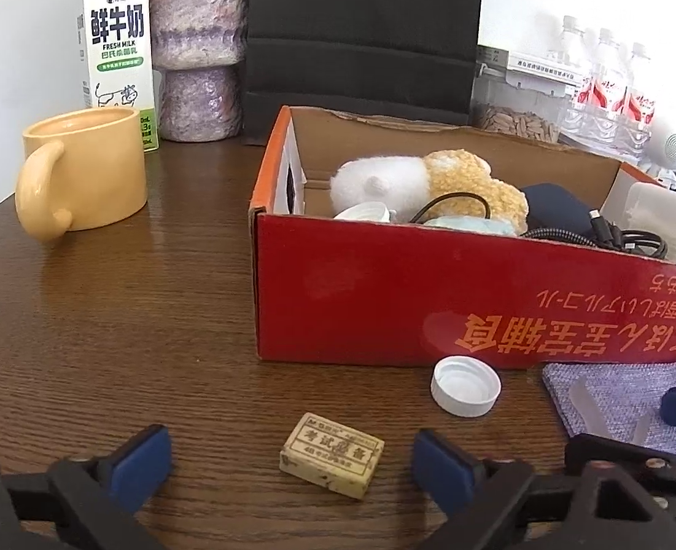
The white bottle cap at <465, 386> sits 18.7 cm from the camera.
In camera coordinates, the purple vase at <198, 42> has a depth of 44.7 cm.
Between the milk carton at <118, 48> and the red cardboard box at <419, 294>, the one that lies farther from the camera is the milk carton.
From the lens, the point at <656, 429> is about 17.3 cm away.
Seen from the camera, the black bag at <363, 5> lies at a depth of 44.3 cm.
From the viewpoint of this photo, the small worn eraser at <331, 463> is 14.2 cm away.
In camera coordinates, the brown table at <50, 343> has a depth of 19.4 cm.
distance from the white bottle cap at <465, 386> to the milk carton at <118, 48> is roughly 46.2 cm
